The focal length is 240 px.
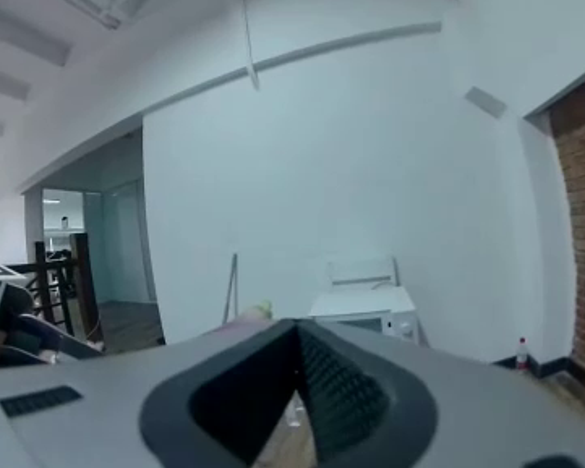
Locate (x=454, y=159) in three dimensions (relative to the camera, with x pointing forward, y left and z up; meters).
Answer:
(1.067, -0.833, 0.361)

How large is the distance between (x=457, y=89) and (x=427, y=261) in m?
0.946

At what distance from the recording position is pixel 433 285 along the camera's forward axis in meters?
1.153

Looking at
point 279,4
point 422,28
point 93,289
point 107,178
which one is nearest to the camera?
point 422,28

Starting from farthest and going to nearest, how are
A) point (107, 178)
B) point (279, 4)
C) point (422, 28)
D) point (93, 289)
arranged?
1. point (107, 178)
2. point (93, 289)
3. point (279, 4)
4. point (422, 28)

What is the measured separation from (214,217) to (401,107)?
1259mm

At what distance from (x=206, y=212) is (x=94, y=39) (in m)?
2.545

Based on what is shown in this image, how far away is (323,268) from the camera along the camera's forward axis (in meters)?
1.310

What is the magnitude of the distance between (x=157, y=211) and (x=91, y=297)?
147.4 cm

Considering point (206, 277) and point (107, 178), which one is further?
point (107, 178)

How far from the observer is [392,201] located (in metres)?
1.179

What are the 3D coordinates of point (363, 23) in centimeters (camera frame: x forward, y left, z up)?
(106.2, -41.1, 120.3)

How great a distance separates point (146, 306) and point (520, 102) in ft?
16.487

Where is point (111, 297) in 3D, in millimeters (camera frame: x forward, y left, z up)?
(4220, 3536, -1335)

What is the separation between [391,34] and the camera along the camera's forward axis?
1065 millimetres

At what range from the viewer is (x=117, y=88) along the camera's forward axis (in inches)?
64.34

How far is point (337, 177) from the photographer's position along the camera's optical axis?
4.097 ft

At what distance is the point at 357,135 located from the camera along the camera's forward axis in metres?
1.199

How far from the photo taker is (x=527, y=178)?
0.858 m

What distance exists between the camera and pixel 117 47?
64.14 inches

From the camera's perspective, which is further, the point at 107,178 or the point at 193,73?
the point at 107,178

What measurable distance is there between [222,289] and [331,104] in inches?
50.20

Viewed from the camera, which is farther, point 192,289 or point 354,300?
point 192,289
